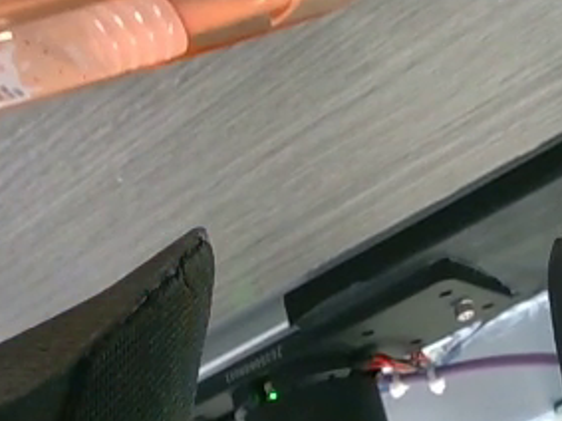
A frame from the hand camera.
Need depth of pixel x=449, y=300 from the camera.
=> 13.7 inches.
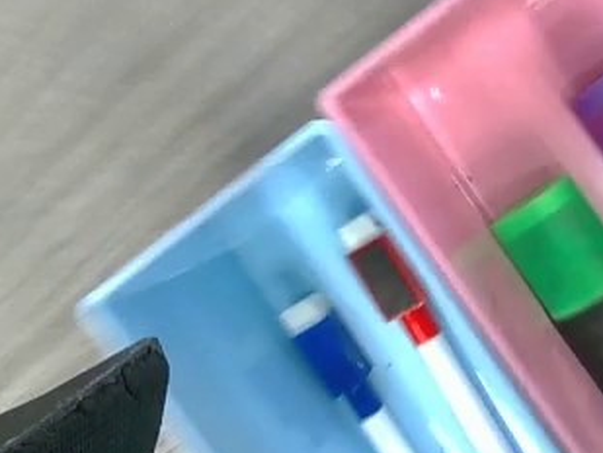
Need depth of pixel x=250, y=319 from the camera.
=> 9.0 inches.
